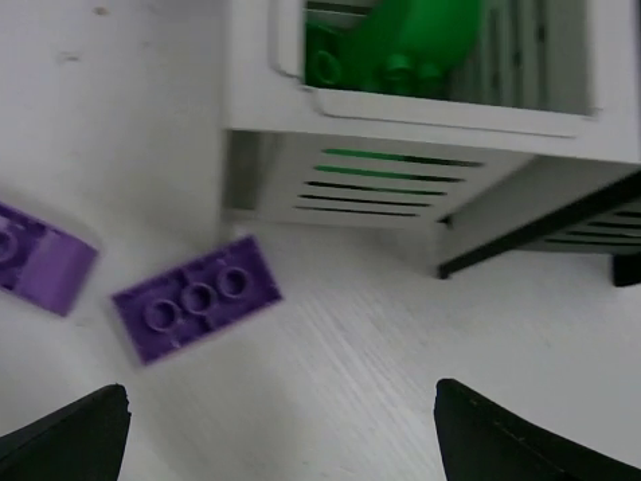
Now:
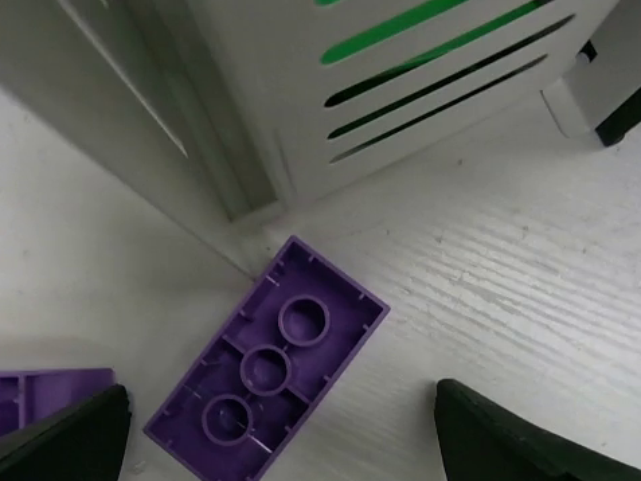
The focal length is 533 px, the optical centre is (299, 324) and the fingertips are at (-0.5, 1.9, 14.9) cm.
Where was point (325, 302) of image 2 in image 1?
[250, 279]
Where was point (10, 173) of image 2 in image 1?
[92, 99]
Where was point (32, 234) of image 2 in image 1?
[85, 144]
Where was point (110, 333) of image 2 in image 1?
[107, 231]
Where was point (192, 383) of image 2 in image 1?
[153, 285]
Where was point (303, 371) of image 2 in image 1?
[218, 310]
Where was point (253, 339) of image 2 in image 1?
[199, 278]
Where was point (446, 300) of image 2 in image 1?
[315, 316]
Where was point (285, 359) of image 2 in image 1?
[212, 298]
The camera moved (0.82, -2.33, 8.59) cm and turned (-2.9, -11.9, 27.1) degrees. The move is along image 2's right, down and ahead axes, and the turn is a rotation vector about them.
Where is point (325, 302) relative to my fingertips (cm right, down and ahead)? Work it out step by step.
In image 1: (250, 279)
Lens distortion: small
With the camera's turn undone = (250, 279) rotated by (2.9, 11.9, -27.1) degrees = (335, 254)
Parallax in y = 254 - 302 = -48 px
Pixels from centre = 254 - 324 = -70 px
Depth = (focal length × move down - pixels from centre × move ahead) / parallax = (533 × (-2.33) - (-70) × 8.59) / (-48) = (-1241.89 - (-601.3)) / (-48) = -640.59 / (-48) = 13.3 cm
Right of the camera = (x - centre x) × depth / focal length = (325 - 299) × 13.3 / 533 = 0.6 cm
Down from the camera = (y - centre y) × depth / focal length = (302 - 324) × 13.3 / 533 = -0.5 cm
Offset = (right, down, depth) - fingertips = (0.6, -0.5, 13.3) - (-0.5, 1.9, 14.9) = (1.1, -2.4, -1.6) cm
Between the fingers? no
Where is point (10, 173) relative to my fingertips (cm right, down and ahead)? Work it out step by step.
In image 1: (92, 99)
Lens distortion: small
With the camera's turn undone = (92, 99) rotated by (2.9, 11.9, -27.1) degrees = (126, 174)
Parallax in x = 126 - 10 = 116 px
Pixels from centre = 126 - 299 = -173 px
Depth = (focal length × move right - pixels from centre × move ahead) / parallax = (533 × 0.82 - (-173) × 8.59) / 116 = (437.06 - (-1486.07)) / 116 = 1923.13 / 116 = 16.6 cm
Right of the camera = (x - centre x) × depth / focal length = (10 - 299) × 16.6 / 533 = -9.0 cm
Down from the camera = (y - centre y) × depth / focal length = (173 - 324) × 16.6 / 533 = -4.7 cm
Offset = (right, down, depth) - fingertips = (-9.0, -4.7, 16.6) - (-0.5, 1.9, 14.9) = (-8.5, -6.6, 1.7) cm
Between the fingers? no
